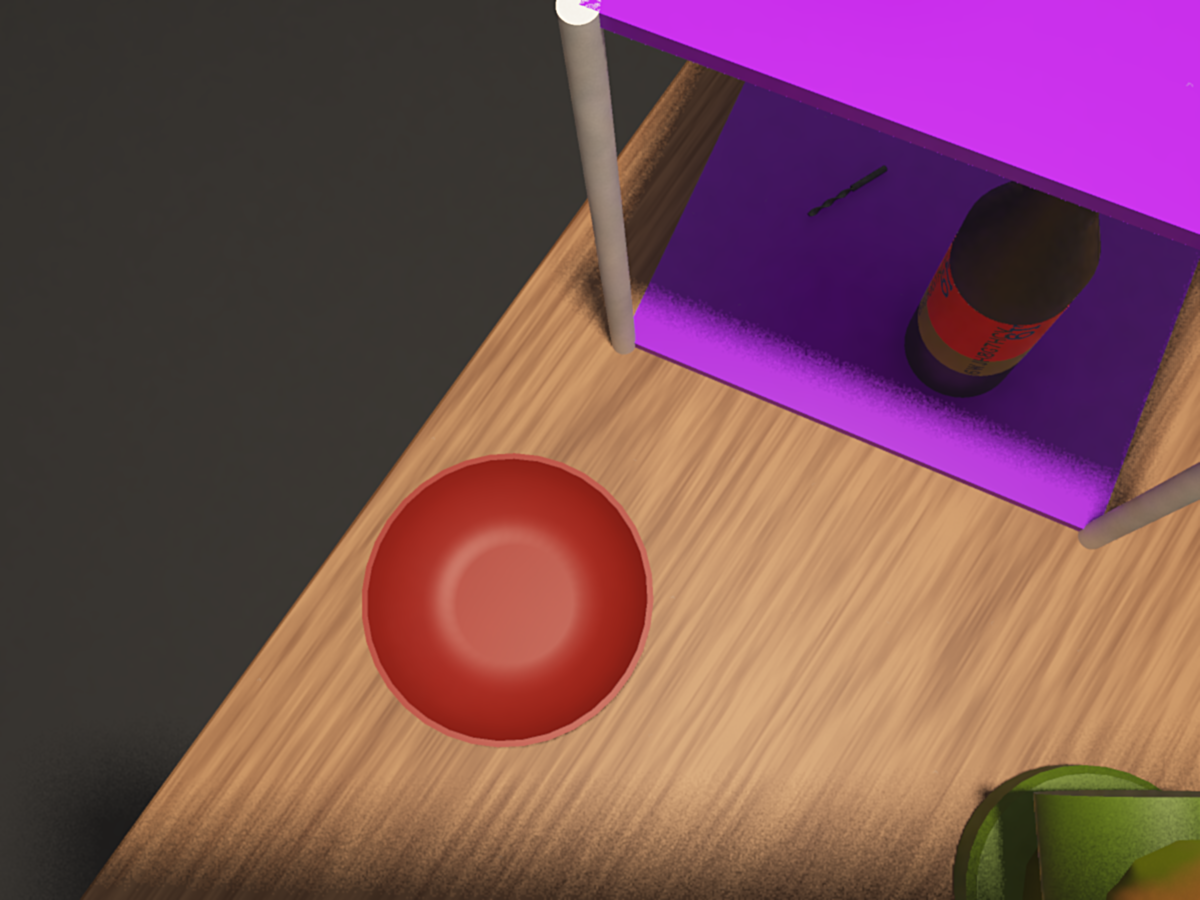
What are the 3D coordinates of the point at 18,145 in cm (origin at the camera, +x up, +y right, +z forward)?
(42.7, -81.5, 168.5)

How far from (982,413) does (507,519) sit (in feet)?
0.866

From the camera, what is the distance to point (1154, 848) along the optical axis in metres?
0.457

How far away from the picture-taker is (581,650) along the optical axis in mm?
635

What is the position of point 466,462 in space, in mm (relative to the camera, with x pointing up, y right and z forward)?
(-7, -70, 634)

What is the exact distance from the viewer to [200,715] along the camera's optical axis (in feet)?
4.842

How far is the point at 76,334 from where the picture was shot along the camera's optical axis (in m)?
1.610

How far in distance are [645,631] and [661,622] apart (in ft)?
0.121

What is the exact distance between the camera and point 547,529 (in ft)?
2.142

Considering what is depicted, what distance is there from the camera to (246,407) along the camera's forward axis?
1.569m

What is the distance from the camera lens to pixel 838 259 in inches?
26.66

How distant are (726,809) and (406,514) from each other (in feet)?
0.740

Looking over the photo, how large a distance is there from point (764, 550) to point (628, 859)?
17.5 cm

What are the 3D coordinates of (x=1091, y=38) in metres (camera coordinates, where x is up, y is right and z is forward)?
(0.123, 0.147, 0.359)

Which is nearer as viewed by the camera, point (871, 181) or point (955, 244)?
point (955, 244)

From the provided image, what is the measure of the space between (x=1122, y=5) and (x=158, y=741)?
1400 millimetres

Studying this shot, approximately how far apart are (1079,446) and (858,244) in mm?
163

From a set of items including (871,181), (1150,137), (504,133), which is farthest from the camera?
(504,133)

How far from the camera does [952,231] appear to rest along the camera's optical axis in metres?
0.677

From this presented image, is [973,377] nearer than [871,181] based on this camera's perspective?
Yes

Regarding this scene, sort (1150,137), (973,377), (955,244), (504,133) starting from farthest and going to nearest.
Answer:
1. (504,133)
2. (973,377)
3. (955,244)
4. (1150,137)

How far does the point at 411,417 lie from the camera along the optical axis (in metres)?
1.551
